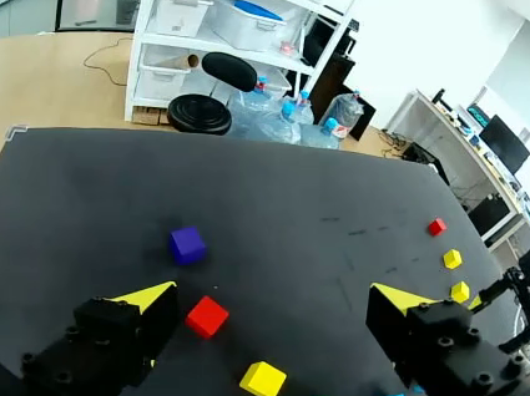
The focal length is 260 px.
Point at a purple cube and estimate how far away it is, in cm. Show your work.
Location: (187, 243)
Edge pixels: (180, 227), (193, 264)
Apparent size = sqrt((193 - 180)**2 + (264 - 227)**2) = 39 px
True size ~ 4.3 cm
Distance = focal length * true size / apparent size = 260 * 4.3 / 39 = 28.7 cm
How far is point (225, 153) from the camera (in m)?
0.426
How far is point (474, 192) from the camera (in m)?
2.430
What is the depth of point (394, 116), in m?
2.692
